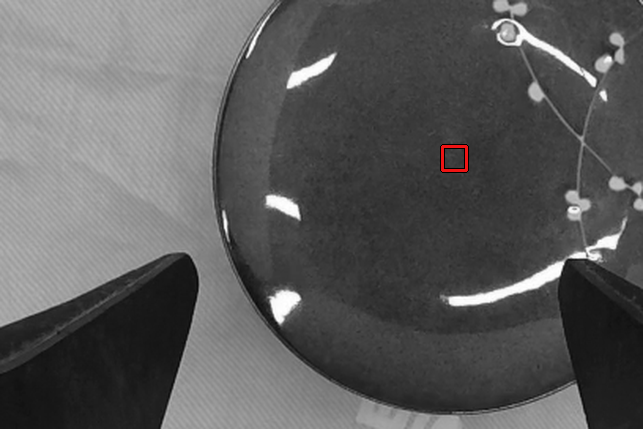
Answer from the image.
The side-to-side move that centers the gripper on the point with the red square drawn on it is 3.0cm right.
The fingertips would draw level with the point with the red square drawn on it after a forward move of 11.3cm.
